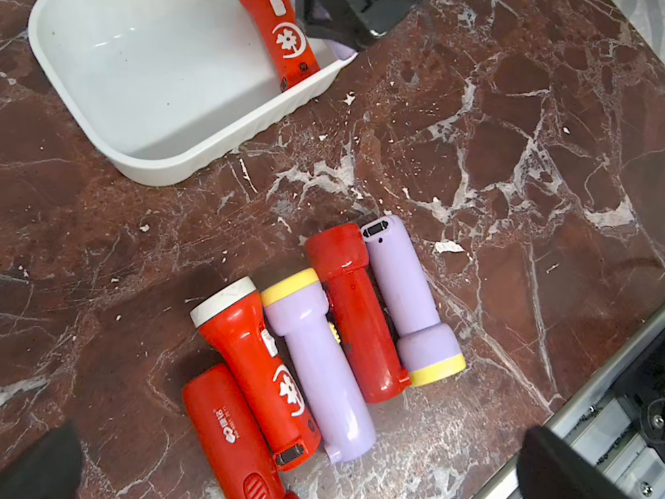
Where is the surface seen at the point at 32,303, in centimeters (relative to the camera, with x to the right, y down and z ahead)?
(-21.2, 3.5, 30.9)

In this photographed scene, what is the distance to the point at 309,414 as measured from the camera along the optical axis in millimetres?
331

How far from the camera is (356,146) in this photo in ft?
1.369

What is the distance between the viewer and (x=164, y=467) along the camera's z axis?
0.313m

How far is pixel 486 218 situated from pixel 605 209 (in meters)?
0.139

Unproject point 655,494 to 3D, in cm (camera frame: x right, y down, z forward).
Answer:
(25.7, 18.0, 41.2)

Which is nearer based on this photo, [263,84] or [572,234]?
[263,84]

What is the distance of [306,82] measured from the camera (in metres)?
0.341

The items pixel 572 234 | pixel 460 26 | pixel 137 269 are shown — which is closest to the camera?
pixel 137 269

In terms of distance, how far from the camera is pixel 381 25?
20.6cm

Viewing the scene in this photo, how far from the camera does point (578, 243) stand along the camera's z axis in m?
0.463

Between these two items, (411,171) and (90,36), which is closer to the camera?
(90,36)

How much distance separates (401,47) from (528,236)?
0.710 ft

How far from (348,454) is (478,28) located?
43.1cm

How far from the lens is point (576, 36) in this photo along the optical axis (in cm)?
54.3

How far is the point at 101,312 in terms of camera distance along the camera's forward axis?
1.055ft

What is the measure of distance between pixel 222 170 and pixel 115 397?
177 millimetres
